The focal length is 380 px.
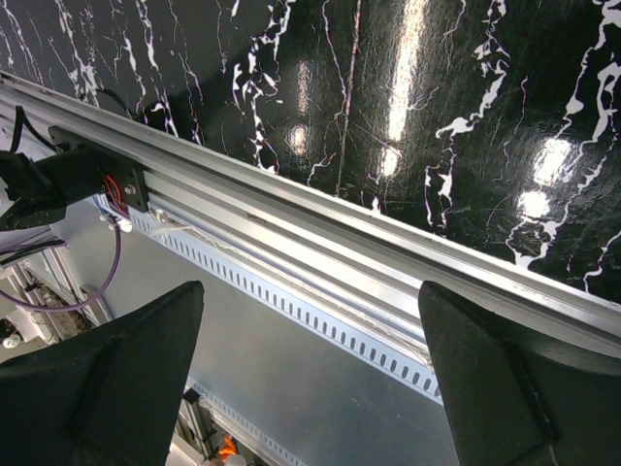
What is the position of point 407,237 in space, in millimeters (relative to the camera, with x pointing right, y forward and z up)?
(70, 287, 0)

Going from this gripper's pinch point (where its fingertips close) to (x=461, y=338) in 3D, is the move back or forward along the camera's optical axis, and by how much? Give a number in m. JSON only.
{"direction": "back", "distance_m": 0.045}

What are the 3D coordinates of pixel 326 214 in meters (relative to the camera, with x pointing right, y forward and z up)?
(0.010, 0.323, 0.019)

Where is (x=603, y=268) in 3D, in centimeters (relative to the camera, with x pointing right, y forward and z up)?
(16.6, 21.6, -1.8)

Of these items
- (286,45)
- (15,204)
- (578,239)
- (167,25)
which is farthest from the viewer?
(15,204)

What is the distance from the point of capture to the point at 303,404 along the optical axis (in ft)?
1.66

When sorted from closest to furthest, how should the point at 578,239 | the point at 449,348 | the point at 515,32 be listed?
the point at 449,348, the point at 515,32, the point at 578,239

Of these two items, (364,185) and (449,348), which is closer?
(449,348)

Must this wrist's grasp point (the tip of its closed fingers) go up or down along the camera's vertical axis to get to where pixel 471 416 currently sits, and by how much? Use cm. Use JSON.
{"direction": "down", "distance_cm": 2.8}

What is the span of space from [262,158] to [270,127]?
32 millimetres

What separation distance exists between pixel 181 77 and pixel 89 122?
0.21m

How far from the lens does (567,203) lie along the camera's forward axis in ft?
0.69

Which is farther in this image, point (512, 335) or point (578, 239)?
point (578, 239)

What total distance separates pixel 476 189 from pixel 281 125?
0.506ft

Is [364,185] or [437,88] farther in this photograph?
[364,185]

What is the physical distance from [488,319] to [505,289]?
0.620ft

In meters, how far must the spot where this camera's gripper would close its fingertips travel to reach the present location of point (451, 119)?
0.14

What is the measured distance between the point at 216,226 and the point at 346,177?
0.628 feet

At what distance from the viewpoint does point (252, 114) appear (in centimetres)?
31.3

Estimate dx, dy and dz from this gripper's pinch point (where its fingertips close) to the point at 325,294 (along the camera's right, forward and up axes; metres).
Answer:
(0.013, 0.217, -0.036)

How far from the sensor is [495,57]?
0.20 metres

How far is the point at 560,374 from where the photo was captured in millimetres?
62

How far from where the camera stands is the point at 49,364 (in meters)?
0.07

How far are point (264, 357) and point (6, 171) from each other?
0.37 metres

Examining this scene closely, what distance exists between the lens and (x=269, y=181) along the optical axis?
342mm

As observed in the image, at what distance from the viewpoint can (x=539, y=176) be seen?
212 mm

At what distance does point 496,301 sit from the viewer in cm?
27.4
